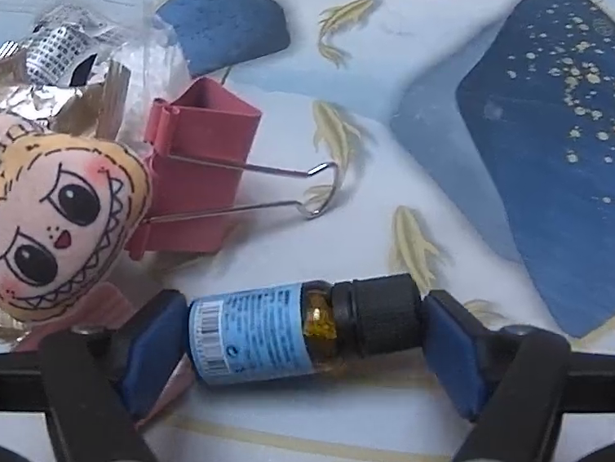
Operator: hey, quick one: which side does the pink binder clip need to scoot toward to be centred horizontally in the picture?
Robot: Right
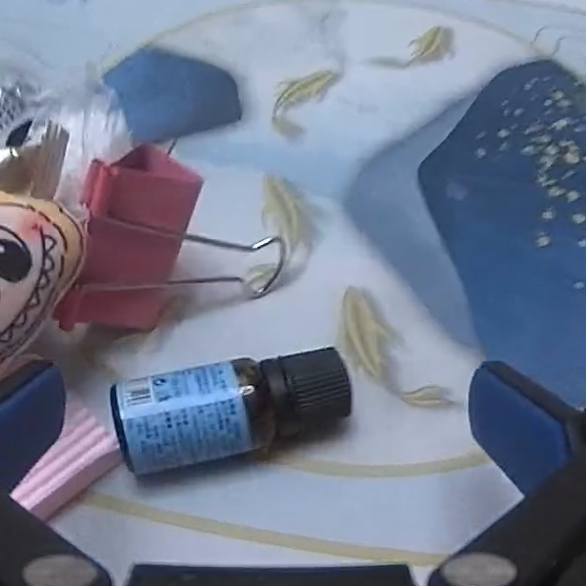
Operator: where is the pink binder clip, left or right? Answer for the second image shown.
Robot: Left
